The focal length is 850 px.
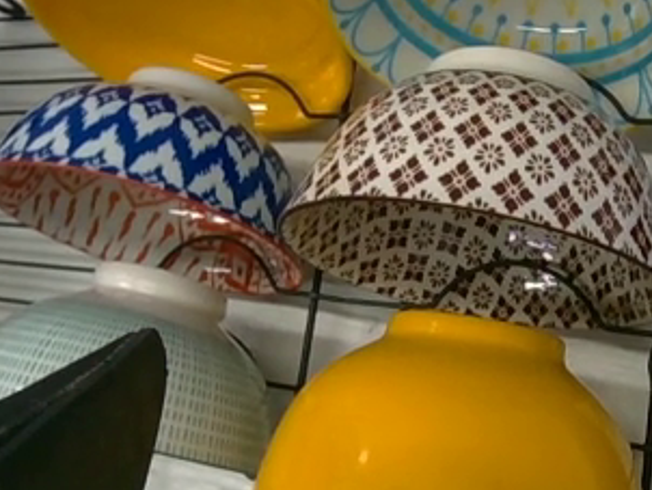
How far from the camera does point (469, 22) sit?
302 mm

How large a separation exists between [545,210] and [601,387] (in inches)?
4.72

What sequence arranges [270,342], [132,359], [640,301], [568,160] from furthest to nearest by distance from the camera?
[270,342]
[640,301]
[568,160]
[132,359]

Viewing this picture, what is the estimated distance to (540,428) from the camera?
199mm

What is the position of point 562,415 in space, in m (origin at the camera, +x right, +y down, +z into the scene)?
(0.058, 0.042, 0.204)

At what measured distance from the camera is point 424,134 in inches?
8.09

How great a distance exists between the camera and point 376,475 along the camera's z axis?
0.195m

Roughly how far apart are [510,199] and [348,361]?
6.7 centimetres

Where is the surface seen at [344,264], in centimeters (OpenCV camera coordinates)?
(0.6, 0.6, 28.1)

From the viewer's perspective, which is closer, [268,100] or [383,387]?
[383,387]

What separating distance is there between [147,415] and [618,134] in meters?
0.141

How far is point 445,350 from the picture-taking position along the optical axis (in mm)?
216

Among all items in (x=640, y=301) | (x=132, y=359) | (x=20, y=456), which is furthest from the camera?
(x=640, y=301)

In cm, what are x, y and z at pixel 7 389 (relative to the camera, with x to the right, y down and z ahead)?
(-9.2, 4.2, 25.7)

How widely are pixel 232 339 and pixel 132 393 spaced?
16.5cm

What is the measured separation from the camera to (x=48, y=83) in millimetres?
442

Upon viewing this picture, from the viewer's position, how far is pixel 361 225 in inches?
11.01

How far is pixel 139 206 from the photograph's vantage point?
34.8 centimetres

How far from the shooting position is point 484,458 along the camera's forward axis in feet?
0.629

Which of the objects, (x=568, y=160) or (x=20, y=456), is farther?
(x=568, y=160)

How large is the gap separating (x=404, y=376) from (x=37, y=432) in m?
0.121

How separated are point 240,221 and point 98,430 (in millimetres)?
145
